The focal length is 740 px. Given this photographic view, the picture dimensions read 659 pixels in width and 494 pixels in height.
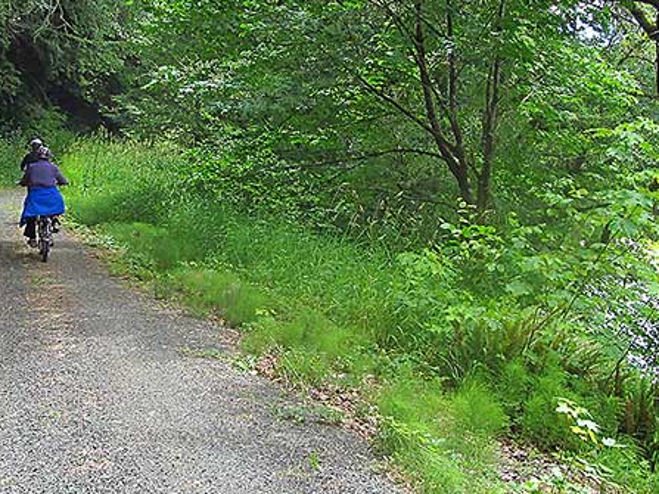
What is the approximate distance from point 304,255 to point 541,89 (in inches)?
141

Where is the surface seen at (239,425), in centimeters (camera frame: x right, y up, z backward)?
(-56, -112, -469)

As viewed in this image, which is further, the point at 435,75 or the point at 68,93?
the point at 68,93

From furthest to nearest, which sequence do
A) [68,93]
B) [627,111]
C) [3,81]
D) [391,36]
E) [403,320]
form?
[68,93] > [3,81] > [627,111] > [391,36] > [403,320]

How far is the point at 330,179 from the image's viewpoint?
1045 centimetres

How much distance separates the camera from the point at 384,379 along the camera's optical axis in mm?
5653

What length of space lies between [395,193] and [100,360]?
5.93 m

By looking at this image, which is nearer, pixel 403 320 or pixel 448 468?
pixel 448 468

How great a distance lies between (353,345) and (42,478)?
3.05 metres

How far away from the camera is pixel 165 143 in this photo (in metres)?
17.6

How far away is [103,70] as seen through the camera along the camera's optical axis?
21.0 metres

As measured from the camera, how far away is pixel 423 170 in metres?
10.9

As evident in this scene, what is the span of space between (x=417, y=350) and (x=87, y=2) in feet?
41.6

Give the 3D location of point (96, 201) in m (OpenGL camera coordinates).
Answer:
(-4.43, 0.87, -14.62)

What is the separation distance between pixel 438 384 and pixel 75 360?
2.76 m

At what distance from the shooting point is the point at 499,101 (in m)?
9.68

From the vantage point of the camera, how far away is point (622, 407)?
205 inches

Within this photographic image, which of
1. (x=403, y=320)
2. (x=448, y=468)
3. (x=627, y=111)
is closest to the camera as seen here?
(x=448, y=468)

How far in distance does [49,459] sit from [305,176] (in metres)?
7.01

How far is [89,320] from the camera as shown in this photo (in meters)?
7.09

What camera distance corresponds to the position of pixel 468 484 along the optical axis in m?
3.79

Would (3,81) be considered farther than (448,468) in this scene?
Yes

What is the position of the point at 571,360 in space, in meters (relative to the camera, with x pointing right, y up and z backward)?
(1.94, -0.91, -5.76)
